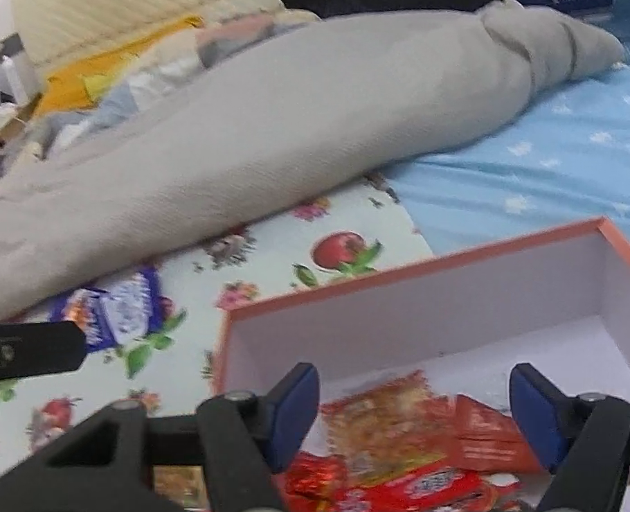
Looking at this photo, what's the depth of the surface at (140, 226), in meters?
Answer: 0.694
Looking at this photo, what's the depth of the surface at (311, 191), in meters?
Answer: 0.722
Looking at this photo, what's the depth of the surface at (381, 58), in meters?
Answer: 0.814
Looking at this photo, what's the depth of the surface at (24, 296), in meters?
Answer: 0.696
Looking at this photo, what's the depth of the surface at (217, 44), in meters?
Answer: 1.002
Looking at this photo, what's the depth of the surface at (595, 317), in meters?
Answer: 0.433
